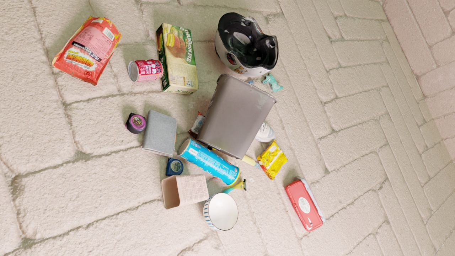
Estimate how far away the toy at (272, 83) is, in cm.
142.7
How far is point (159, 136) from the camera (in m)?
0.996
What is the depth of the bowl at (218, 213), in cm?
103.0
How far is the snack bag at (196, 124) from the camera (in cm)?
111.9
